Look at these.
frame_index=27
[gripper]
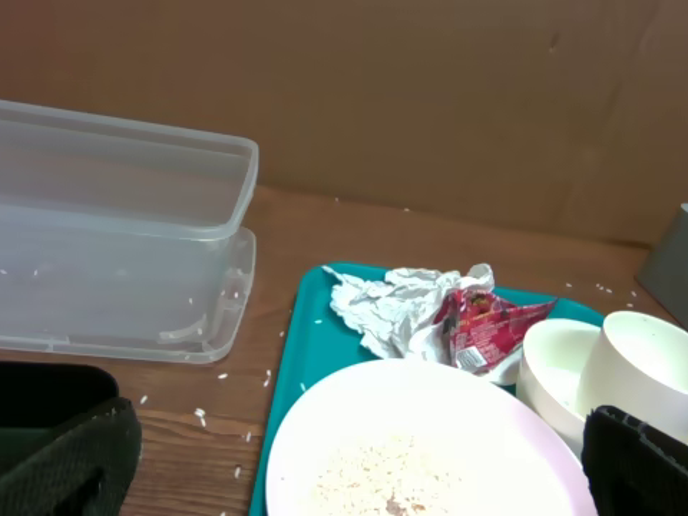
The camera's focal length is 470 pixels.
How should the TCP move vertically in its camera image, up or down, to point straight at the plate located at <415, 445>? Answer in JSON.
{"result": "down"}
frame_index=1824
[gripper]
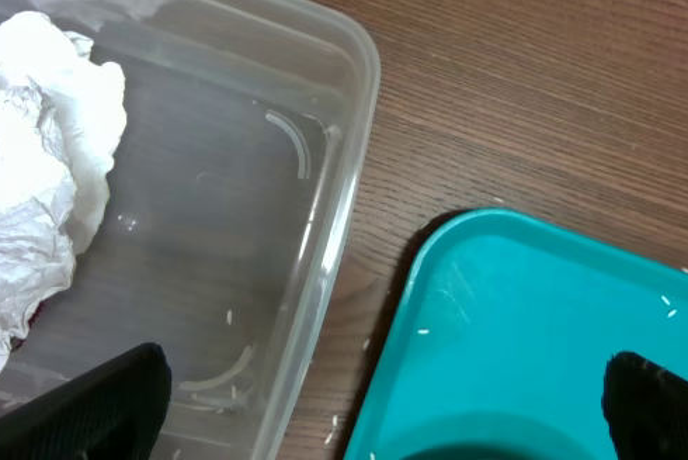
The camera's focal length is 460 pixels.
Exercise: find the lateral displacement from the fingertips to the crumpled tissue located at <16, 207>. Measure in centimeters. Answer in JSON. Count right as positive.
{"right_cm": -14.3}
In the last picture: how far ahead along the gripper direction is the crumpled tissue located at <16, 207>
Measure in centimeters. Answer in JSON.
{"result_cm": 8.6}
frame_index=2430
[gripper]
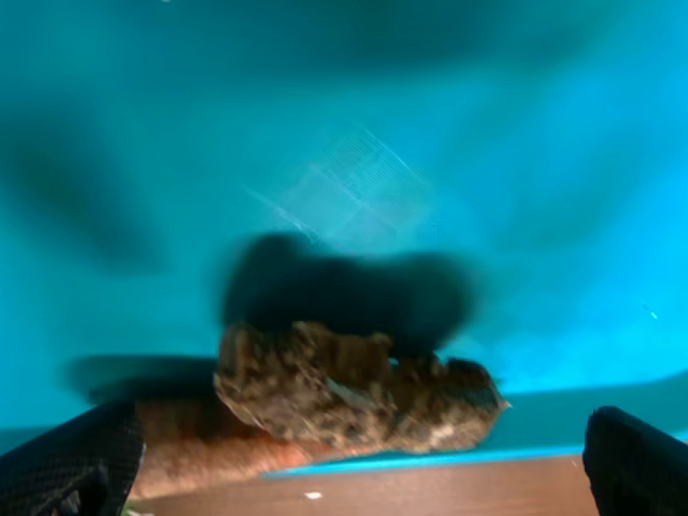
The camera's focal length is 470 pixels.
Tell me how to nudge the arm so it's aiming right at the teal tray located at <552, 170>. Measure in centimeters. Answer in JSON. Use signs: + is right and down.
{"right_cm": 4.2, "down_cm": -4.5}
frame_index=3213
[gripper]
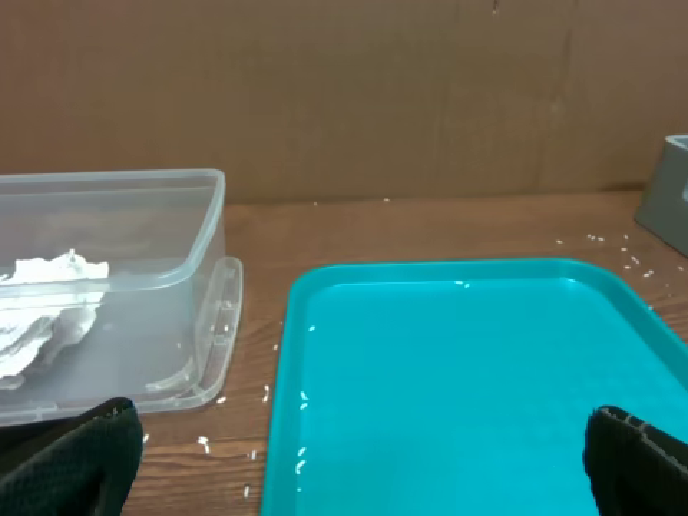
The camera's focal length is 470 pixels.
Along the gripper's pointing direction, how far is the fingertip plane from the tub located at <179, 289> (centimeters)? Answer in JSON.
{"result_cm": 15.9}
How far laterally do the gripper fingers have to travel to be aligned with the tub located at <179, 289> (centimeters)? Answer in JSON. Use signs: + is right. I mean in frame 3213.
{"right_cm": -10.5}
